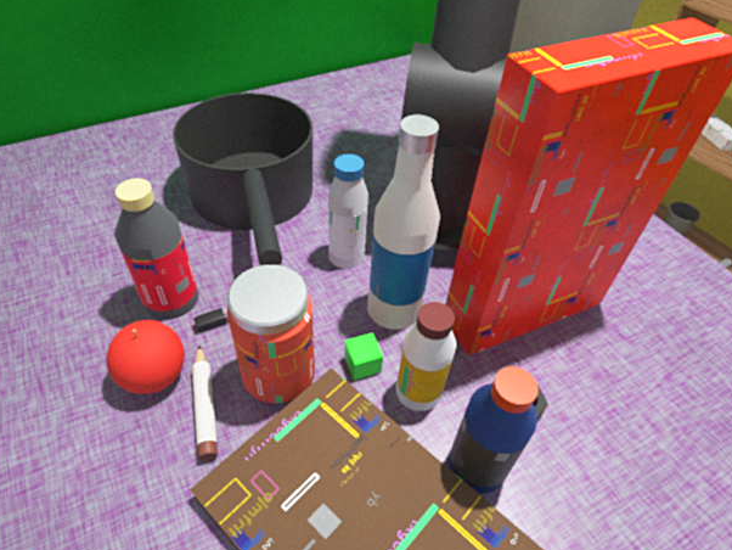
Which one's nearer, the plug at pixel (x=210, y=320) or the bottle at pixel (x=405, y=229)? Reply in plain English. The bottle is nearer the lens.
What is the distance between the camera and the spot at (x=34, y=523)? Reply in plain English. It's roughly 0.425 m from the lens.
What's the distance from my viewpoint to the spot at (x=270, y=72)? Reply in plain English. Approximately 0.900 m.
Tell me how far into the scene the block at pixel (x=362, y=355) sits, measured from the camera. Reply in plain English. Around 0.514 m.
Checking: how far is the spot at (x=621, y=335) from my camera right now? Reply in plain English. Estimated at 0.583 m.
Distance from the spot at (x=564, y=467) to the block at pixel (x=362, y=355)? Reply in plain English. About 0.207 m apart.
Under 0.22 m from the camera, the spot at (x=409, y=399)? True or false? False
